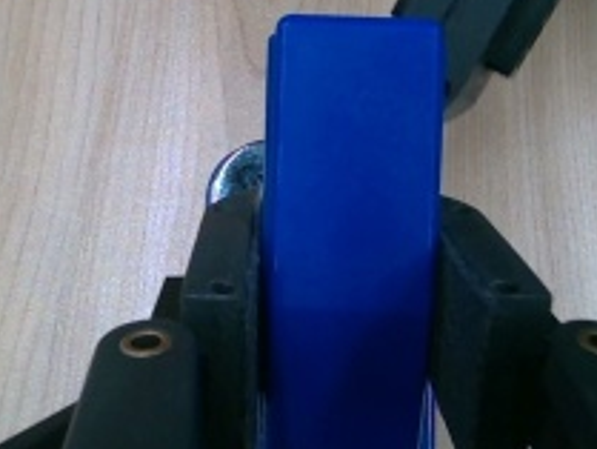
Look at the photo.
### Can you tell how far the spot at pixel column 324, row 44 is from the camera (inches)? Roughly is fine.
~3 in

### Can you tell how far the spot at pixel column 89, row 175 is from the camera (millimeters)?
~167 mm

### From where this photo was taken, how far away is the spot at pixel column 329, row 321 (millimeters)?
~75 mm

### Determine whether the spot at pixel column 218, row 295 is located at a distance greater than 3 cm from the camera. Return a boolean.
true

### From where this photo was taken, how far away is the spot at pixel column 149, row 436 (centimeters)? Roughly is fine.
~5 cm

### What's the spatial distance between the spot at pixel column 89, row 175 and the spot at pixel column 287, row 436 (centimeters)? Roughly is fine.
~11 cm

